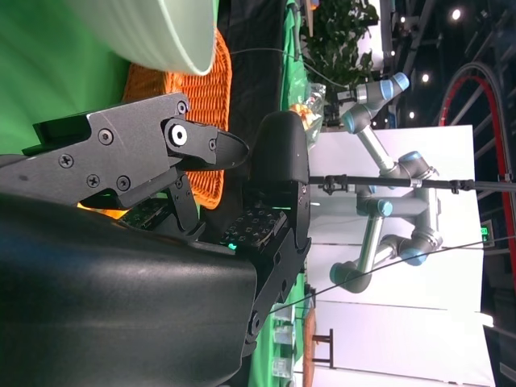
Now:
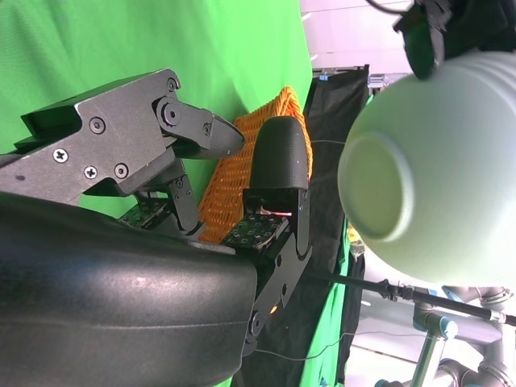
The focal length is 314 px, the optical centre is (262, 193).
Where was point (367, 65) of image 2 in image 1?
out of view
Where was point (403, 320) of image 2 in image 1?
[348, 211]
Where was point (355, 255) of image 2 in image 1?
hidden
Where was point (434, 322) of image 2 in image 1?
[373, 206]
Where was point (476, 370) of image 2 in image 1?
[409, 237]
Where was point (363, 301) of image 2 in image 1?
[312, 203]
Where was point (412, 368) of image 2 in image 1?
[358, 249]
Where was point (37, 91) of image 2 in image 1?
out of view
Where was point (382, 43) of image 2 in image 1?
out of view
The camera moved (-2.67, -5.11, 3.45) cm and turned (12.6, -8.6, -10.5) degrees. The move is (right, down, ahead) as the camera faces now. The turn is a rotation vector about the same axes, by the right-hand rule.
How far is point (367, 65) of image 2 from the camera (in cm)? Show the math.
Match in image 1: out of view, so can't triangulate
Depth by eye ≈ 116.3 cm
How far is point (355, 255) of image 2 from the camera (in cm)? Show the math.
Match in image 1: hidden, so can't triangulate
Depth by eye ≈ 107.4 cm
